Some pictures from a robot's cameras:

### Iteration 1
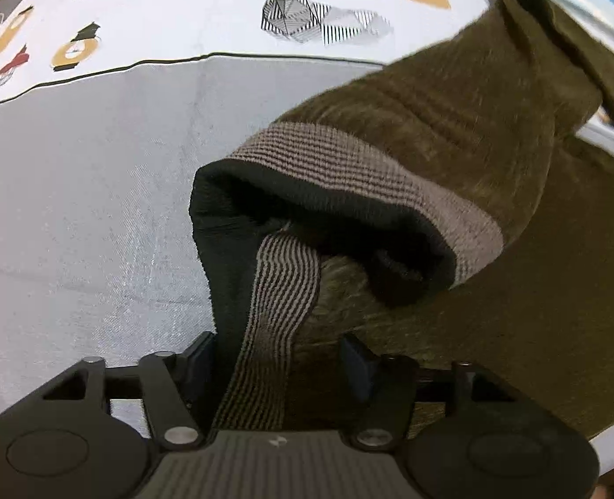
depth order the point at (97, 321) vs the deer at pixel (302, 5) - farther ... the deer at pixel (302, 5)
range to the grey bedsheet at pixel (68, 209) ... 21 centimeters
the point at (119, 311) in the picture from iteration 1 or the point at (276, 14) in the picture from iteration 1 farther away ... the point at (276, 14) in the picture from iteration 1

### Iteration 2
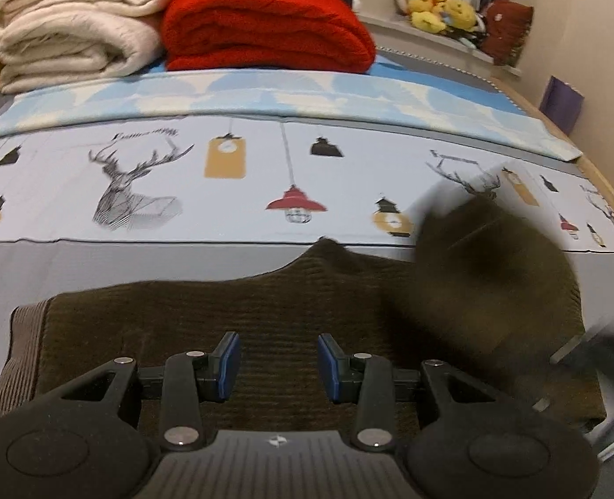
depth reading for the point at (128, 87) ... 64 centimeters
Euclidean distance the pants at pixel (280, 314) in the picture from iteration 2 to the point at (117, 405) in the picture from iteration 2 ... 23 centimeters
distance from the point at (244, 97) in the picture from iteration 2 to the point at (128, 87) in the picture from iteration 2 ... 30 centimeters
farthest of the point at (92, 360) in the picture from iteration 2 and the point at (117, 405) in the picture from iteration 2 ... the point at (92, 360) in the picture from iteration 2
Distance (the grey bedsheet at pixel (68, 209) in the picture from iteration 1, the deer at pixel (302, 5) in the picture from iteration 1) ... 30 centimeters
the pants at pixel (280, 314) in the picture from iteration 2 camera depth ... 29 centimeters
